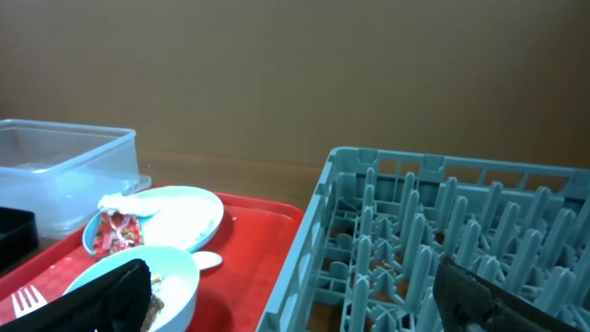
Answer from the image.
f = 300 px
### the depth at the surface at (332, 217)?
around 43.6 centimeters

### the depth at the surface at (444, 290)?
around 8.9 centimeters

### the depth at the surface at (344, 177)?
around 47.6 centimeters

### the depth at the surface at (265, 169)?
around 63.3 centimeters

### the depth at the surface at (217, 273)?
around 35.3 centimeters

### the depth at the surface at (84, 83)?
around 71.3 centimeters

